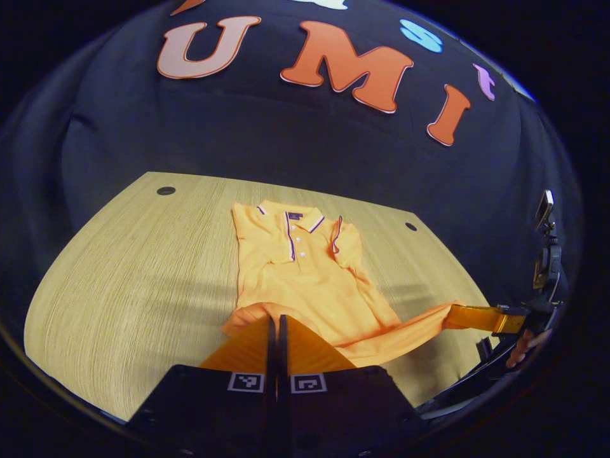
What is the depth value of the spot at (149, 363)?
About 0.144 meters
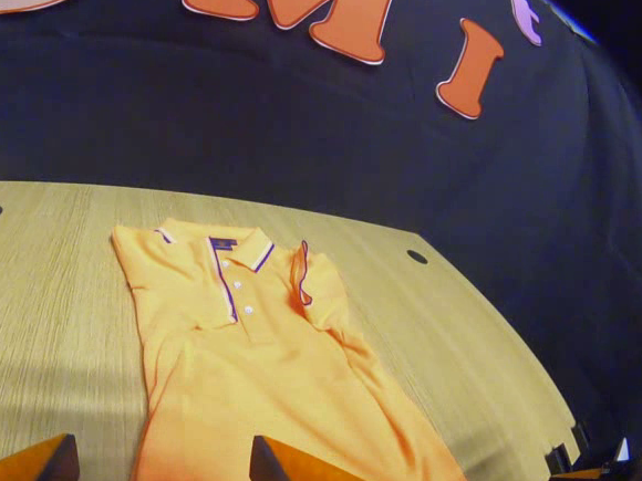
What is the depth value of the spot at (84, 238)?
About 0.391 meters
